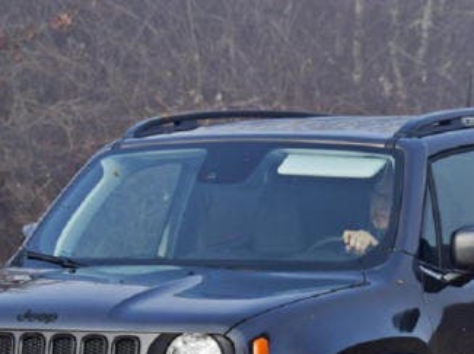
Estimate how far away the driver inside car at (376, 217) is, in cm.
706.6
